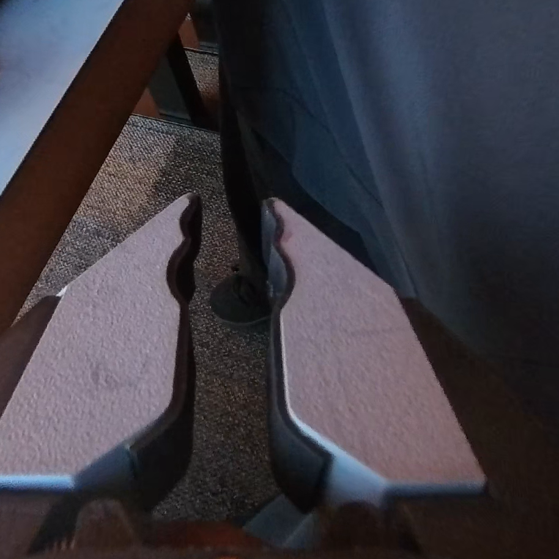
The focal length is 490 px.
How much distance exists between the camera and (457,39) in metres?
0.205

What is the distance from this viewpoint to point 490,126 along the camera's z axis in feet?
0.635

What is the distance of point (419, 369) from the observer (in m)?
0.083

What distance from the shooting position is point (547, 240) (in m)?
0.178

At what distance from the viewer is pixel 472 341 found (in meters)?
0.182

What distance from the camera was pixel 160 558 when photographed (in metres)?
0.053

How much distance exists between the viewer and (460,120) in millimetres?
197

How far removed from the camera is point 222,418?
0.773 metres

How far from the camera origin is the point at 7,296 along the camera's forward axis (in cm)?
13.9

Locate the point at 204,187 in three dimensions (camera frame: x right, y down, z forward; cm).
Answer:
(-14.8, -18.1, 91.7)
